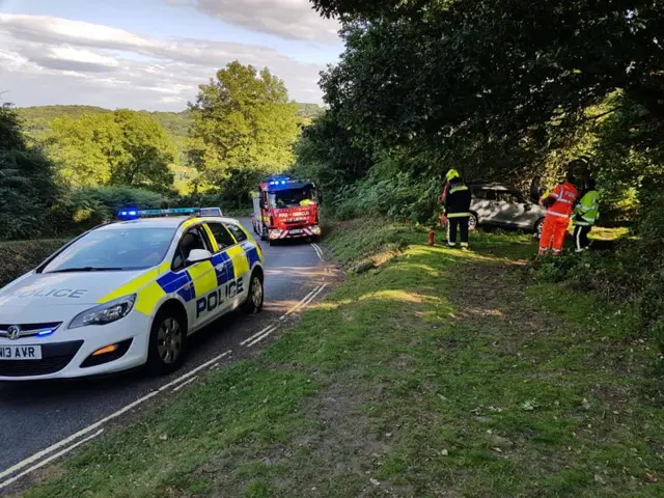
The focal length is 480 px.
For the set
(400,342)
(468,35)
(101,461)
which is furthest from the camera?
(468,35)

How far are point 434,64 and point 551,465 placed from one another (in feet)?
18.1

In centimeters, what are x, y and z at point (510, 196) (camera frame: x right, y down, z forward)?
(596, -174, 1612)

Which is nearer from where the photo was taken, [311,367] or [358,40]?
[311,367]

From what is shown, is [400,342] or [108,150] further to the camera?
[108,150]

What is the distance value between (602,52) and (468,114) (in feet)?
6.67

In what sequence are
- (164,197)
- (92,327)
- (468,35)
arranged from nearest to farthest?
(92,327)
(468,35)
(164,197)

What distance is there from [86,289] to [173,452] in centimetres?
227

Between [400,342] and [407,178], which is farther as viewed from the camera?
[407,178]

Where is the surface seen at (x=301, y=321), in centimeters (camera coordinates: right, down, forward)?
(-49, 116, 778)

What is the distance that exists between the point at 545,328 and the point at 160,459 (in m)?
4.81

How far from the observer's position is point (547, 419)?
3.73 meters

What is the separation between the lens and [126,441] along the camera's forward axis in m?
4.11

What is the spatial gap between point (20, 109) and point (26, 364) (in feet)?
47.9

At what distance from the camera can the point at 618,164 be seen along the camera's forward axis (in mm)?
10445

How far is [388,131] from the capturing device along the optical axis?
7.55m

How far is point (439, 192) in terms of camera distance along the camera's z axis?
54.3 feet

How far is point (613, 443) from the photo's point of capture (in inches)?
134

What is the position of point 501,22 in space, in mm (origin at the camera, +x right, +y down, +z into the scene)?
(2420, -3234, 6910)

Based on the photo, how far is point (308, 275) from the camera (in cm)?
1280

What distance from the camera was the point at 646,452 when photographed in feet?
10.8

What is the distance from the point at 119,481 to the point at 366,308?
4413mm

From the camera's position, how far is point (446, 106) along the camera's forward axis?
23.6ft
